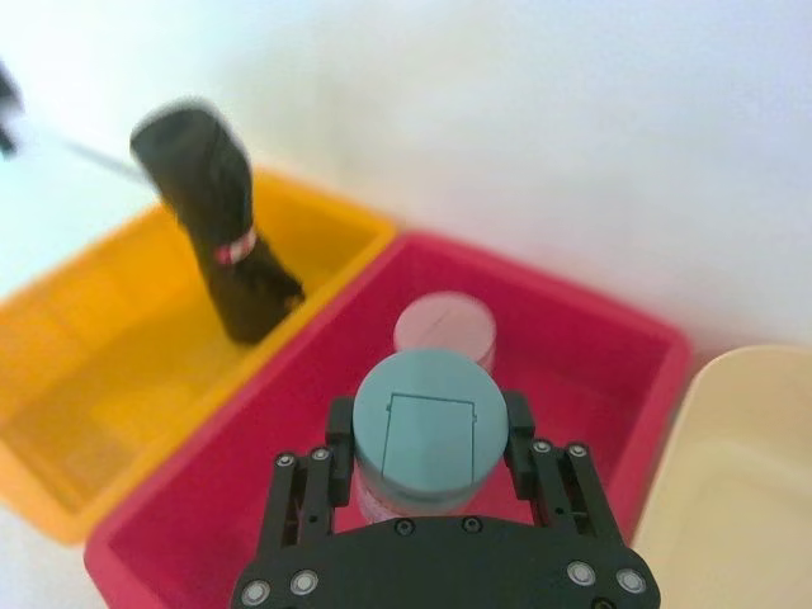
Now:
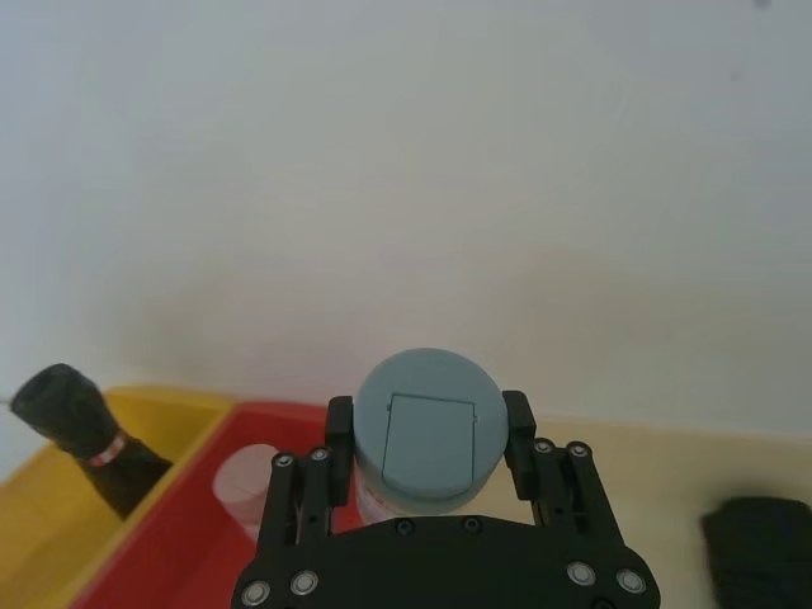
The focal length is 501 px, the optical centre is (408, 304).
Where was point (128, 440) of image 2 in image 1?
[258, 239]
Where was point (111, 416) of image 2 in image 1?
[250, 200]
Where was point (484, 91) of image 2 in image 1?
out of view
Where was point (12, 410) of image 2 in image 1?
[132, 152]
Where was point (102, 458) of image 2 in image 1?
[230, 252]
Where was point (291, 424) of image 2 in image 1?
[478, 281]
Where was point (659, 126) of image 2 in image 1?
out of view
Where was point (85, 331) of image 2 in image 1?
[211, 79]
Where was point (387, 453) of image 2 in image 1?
moved
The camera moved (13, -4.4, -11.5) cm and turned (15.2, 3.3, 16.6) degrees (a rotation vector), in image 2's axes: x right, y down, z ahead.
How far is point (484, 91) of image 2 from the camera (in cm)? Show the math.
In image 1: out of view, so can't triangulate
Depth by eye ≈ 22.8 cm
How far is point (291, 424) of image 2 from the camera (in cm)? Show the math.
In image 1: (478, 281)
Lens distortion: small
With the camera's turn undone = (478, 281) rotated by (-15.2, -3.3, -16.6) degrees = (460, 398)
Shift in x = 460 − 291 = 169 px
Pixels from centre = 460 − 408 = 52 px
Depth = (focal length × move right − pixels from centre × move ahead) ÷ shift = (501 × 13 − 52 × (-11.5)) ÷ 169 = (6513 − (-598)) ÷ 169 = 7111 ÷ 169 = 42.1 cm
